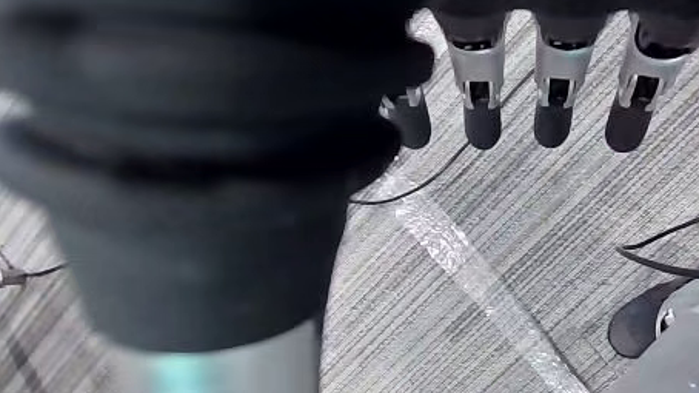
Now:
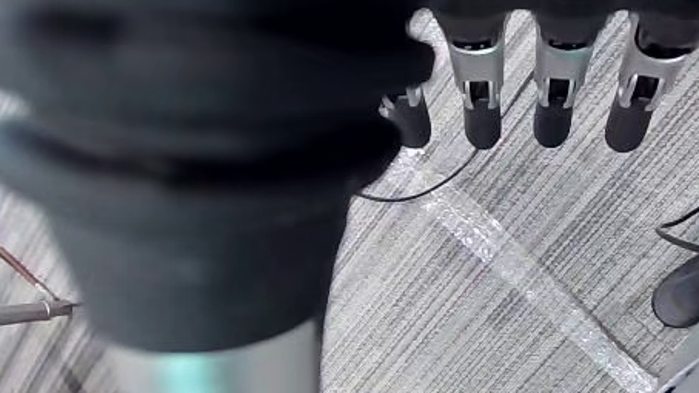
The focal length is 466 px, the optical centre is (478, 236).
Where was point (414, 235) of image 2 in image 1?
[381, 239]
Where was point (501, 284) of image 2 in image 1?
[462, 296]
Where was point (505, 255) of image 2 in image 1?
[469, 268]
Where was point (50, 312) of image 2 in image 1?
[3, 280]
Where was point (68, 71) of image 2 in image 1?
on the gripper
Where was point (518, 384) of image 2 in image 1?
out of view
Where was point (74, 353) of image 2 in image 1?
[23, 325]
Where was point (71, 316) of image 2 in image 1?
[24, 286]
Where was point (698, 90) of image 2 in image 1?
[669, 127]
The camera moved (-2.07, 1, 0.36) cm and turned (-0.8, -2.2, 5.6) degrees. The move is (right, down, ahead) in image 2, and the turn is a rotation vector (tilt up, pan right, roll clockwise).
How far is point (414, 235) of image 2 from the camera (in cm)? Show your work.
Match in image 1: (381, 239)
Lens distortion: small
With the camera's turn undone = (381, 239) rotated by (0.8, 2.2, -5.6) degrees = (400, 241)
Disparity in x = 400 − 414 = -14 px
Pixels from centre = 400 − 478 = -78 px
Depth = (focal length × move right − pixels from centre × move ahead) / disparity = (466 × (-2.07) − (-78) × 0.36) / (-14) = (-964.62 − (-28.08)) / (-14) = -936.54 / (-14) = 66.9 cm
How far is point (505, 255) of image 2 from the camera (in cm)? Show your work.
Match in image 1: (469, 268)
Lens distortion: small
With the camera's turn undone = (469, 268) rotated by (0.8, 2.2, -5.6) degrees = (490, 261)
Disparity in x = 490 − 505 = -15 px
Pixels from centre = 490 − 478 = 12 px
Depth = (focal length × move right − pixels from centre × move ahead) / disparity = (466 × (-2.07) − 12 × 0.36) / (-15) = (-964.62 − 4.32) / (-15) = -968.94 / (-15) = 64.6 cm
